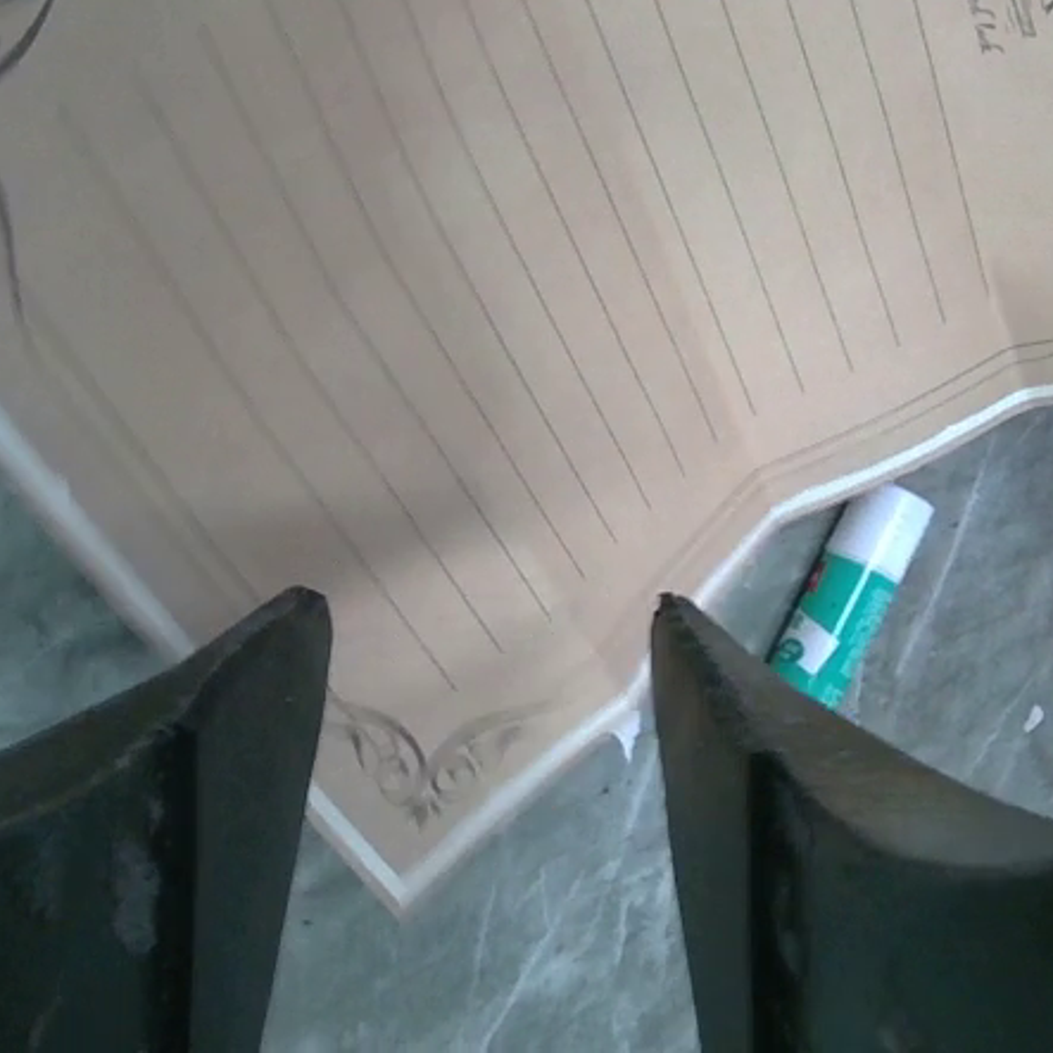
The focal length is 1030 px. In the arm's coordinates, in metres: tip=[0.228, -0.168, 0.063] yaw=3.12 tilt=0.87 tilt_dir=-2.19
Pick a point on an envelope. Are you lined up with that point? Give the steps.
Envelope: at (476, 293)
Going straight down, the gripper lands at: (346, 534)
Error right in the image ≈ 0.025 m
Error up in the image ≈ 0.044 m
Image right, in the arm's axes = (cos(yaw), sin(yaw)) = (cos(3.12), sin(3.12)) = (-1.000, 0.022)
Image up, in the arm's axes = (-sin(yaw), cos(yaw)) = (-0.022, -1.000)
Move = error right * image right + error up * image up = 0.025 * (-1.000, 0.022) + 0.044 * (-0.022, -1.000) = (-0.026, -0.043) m
New position = tip + move = (0.228, -0.168) + (-0.026, -0.043) = (0.202, -0.211) m
Distance to move = sqrt((-0.026)^2 + (-0.043)^2) = 0.050 m
Lined up (within 0.02 m)? 0.050 >= 0.02, so no
